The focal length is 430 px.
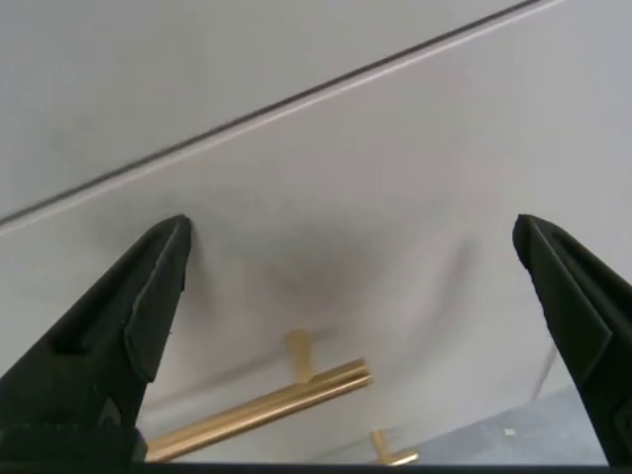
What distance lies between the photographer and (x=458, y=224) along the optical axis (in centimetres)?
20.0

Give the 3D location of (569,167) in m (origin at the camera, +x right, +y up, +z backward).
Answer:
(0.122, 0.033, -0.204)

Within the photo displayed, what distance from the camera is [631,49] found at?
0.163m

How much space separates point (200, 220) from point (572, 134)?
165mm

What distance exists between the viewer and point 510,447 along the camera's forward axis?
54.4 cm

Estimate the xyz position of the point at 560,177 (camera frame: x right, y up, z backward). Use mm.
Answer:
(119, 29, -206)

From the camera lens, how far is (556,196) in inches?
8.42

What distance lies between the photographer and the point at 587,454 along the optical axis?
0.521 m

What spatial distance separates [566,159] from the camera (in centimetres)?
20.0

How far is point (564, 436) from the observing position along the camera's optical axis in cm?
53.5

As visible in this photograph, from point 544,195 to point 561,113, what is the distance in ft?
0.149

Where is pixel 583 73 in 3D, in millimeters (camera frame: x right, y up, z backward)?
(106, 65, -166)

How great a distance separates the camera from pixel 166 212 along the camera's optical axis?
0.148 m

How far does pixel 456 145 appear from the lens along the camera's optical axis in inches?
6.70
